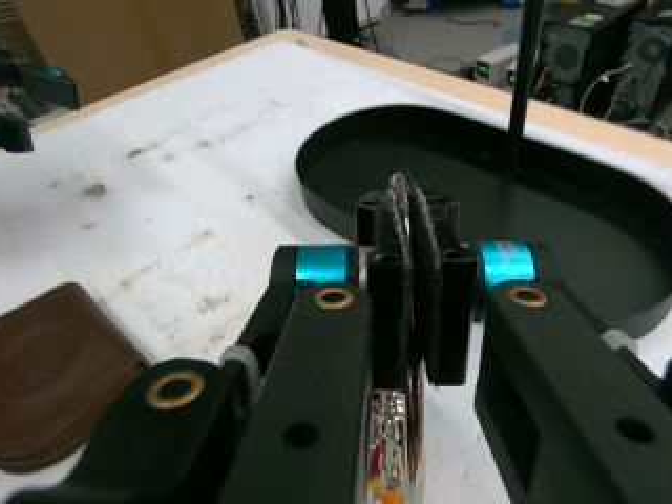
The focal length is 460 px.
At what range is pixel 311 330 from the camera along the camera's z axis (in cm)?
6.7

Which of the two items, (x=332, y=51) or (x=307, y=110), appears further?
(x=332, y=51)

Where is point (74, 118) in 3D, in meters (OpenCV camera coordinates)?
(-0.314, -0.161, 0.570)

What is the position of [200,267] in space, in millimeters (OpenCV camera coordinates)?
(-98, 11, 340)

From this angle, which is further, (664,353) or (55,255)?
(55,255)

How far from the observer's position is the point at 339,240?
338 millimetres

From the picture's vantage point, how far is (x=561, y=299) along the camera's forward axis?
72 millimetres

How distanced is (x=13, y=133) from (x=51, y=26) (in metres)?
1.633

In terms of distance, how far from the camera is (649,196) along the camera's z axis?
0.949 ft

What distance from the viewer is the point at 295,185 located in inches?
15.68

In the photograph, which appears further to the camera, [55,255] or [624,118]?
[624,118]

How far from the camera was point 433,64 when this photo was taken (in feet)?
6.710

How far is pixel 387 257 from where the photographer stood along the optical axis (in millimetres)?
87

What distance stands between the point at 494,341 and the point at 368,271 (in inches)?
1.01

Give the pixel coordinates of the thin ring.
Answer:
[404,206]

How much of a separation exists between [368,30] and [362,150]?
2.278 meters

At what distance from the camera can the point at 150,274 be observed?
0.343 m

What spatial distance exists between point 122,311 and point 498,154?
0.311 m
